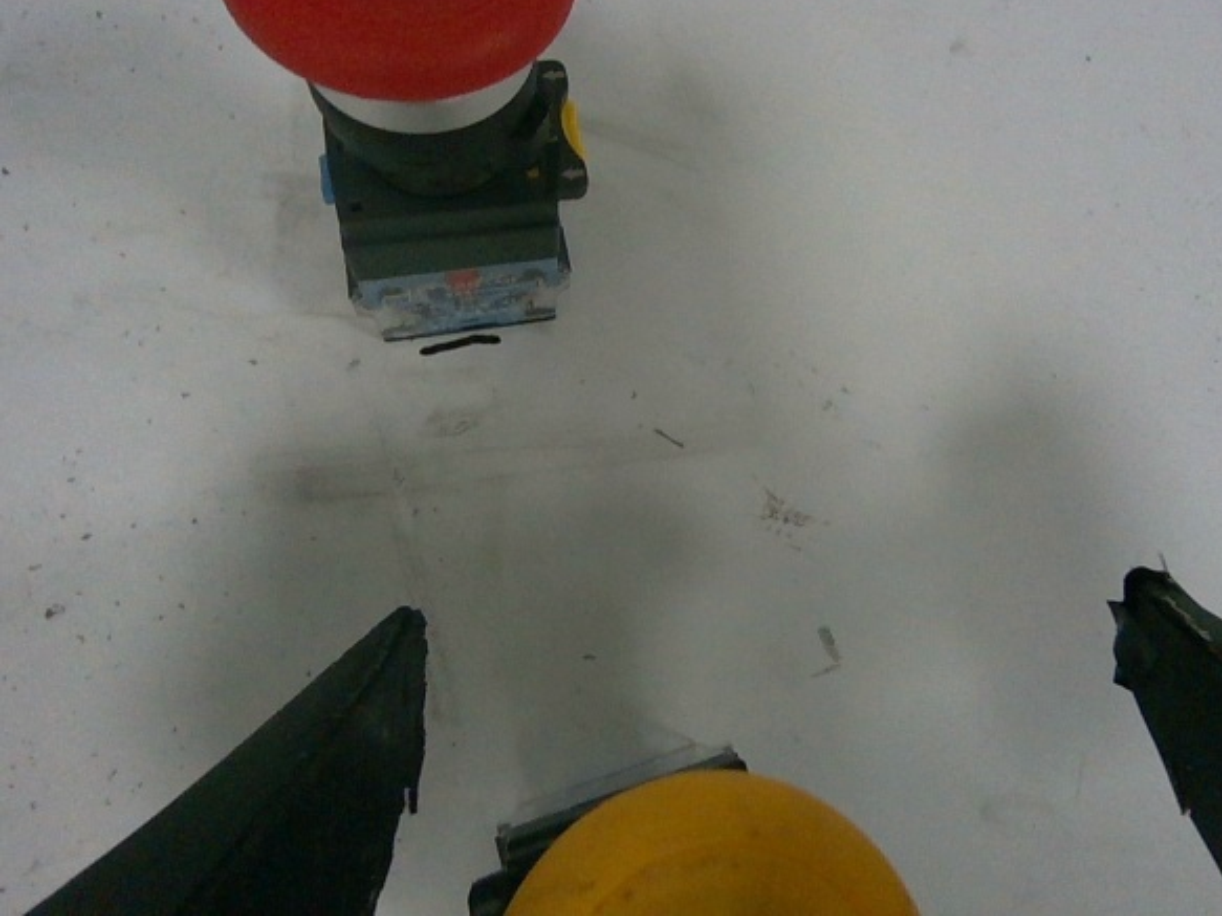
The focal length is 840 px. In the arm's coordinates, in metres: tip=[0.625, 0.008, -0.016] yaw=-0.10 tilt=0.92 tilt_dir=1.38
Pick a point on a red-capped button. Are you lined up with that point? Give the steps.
Red-capped button: pixel (407, 5)
Spot straight below the gripper: (680, 658)
Offset right in the picture ≈ -0.041 m
Offset up in the picture ≈ 0.058 m
Picture right, in the arm's axes = (cos(yaw), sin(yaw)) = (cos(-0.10), sin(-0.10)) = (0.995, -0.100)
Picture up, in the arm's axes = (-sin(yaw), cos(yaw)) = (0.100, 0.995)
Move = offset right · picture right + offset up · picture up = -0.041 · (0.995, -0.100) + 0.058 · (0.100, 0.995) = (-0.035, 0.062) m
Target = tip + move = (0.625, 0.008) + (-0.035, 0.062) = (0.590, 0.070) m
Length of the move = √((-0.035)² + 0.062²) = 0.071 m
Lined up (within 0.02 m)? 0.071 ≥ 0.02, so no
